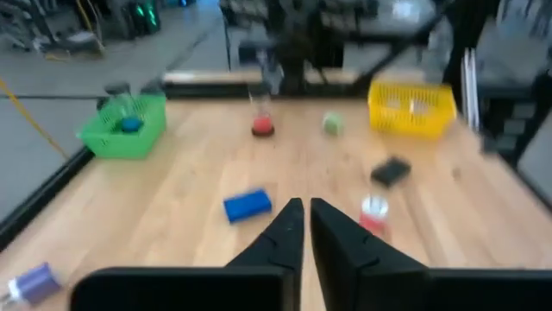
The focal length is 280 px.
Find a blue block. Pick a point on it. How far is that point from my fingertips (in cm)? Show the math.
Where the fingertips would meet: pixel (304, 207), depth ~ 11.0 cm
Blue block: pixel (247, 204), depth ~ 38.7 cm
Ahead = object depth - fingertip depth = 38.7 - 11.0 = 27.7 cm
Right of the fingertips ~ -5.2 cm
Down from the fingertips ~ 4.5 cm
Straight-line distance = sqrt(ahead**2 + right**2 + down**2) = sqrt(27.7**2 + (-5.2)**2 + 4.5**2) = 28.5 cm
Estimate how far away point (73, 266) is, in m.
0.335
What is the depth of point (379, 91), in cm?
59.8
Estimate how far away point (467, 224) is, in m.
0.367
